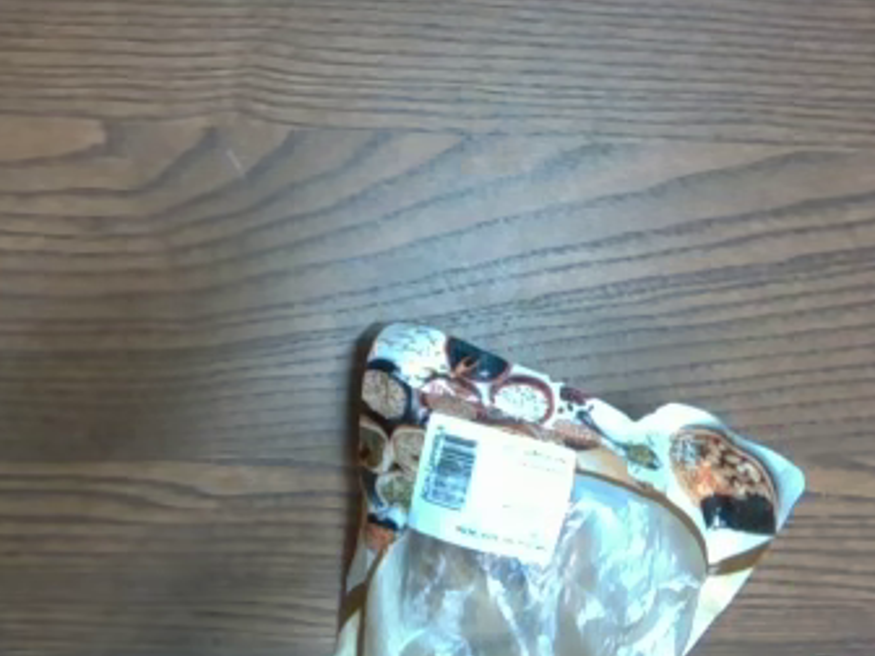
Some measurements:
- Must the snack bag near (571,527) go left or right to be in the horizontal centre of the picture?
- left
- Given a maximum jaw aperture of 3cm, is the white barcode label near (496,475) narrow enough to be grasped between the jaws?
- no
